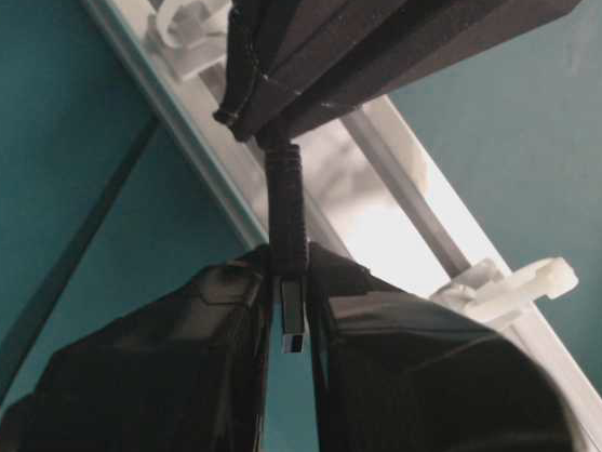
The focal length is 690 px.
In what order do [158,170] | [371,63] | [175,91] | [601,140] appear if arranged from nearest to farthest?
[371,63] → [175,91] → [158,170] → [601,140]

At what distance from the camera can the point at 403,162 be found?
200 millimetres

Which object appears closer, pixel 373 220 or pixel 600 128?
pixel 373 220

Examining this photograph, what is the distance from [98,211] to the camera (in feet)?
0.694

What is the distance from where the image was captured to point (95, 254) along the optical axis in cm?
20.7

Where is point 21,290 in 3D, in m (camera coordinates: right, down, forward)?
(-0.080, 0.018, 0.201)

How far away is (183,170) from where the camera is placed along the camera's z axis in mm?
218

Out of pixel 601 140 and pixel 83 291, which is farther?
pixel 601 140

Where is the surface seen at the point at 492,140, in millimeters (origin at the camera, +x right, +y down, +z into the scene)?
(66, -30, 243)

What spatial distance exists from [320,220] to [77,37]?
0.100 meters

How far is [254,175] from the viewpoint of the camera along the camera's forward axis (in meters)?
0.192

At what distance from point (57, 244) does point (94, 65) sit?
2.31 inches

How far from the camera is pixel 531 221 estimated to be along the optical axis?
237 mm

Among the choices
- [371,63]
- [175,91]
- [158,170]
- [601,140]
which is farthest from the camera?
[601,140]

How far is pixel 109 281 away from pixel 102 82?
0.209ft

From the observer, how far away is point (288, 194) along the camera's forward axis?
0.155m

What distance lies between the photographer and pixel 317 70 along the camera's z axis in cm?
13.0

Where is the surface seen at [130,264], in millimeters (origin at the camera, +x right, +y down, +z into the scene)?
(-51, 11, 208)

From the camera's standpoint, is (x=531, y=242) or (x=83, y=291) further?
(x=531, y=242)

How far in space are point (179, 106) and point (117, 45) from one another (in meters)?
0.038

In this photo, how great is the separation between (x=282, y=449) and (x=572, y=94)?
160 mm

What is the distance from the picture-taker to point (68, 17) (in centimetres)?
22.4
